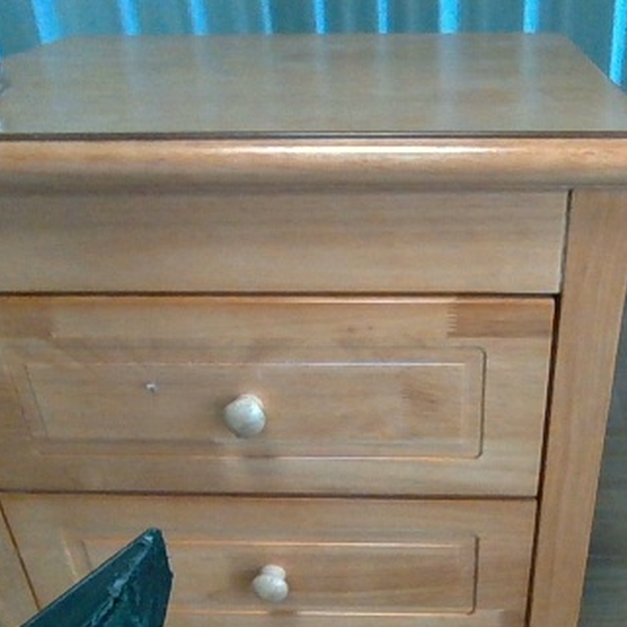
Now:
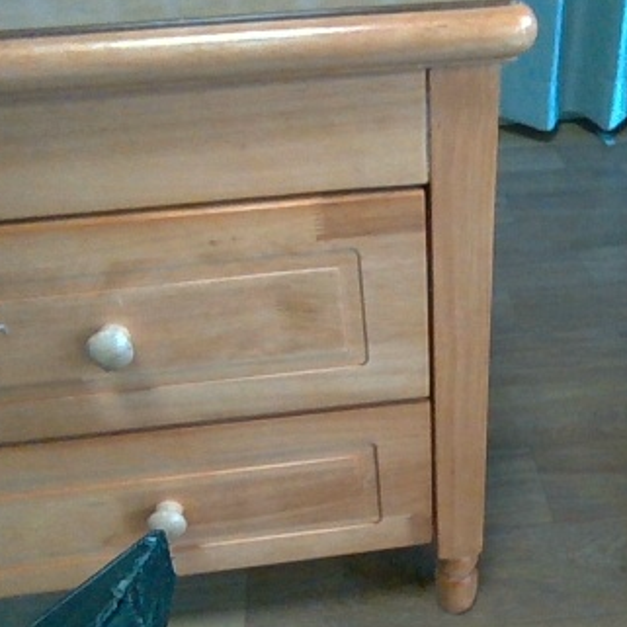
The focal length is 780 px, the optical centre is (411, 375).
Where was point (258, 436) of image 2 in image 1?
[367, 514]
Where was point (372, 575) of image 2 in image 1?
out of view
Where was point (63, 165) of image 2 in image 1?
[228, 248]
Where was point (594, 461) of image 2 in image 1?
out of view
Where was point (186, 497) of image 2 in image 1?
[290, 563]
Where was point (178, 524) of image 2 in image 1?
[280, 589]
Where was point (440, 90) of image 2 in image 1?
[580, 210]
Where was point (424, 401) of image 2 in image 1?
[531, 500]
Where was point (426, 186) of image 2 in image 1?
[557, 296]
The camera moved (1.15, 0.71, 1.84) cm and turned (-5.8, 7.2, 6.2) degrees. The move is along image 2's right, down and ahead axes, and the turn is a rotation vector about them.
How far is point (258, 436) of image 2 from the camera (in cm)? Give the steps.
Match in image 1: (367, 514)
Lens distortion: small
With the camera's turn undone = (367, 514) rotated by (5.8, -7.2, -6.2) degrees = (280, 444)
Parallax in x = 280 − 258 = 22 px
Pixels from centre = 280 − 411 = -131 px
Depth = (focal length × move right − pixels from centre × move ahead) / parallax = (780 × 1.15 − (-131) × 1.84) / 22 = (897 − (-241.04)) / 22 = 1138.04 / 22 = 51.7 cm
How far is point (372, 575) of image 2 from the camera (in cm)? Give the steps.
Match in image 1: out of view, so can't triangulate
Depth by eye ≈ 70.1 cm
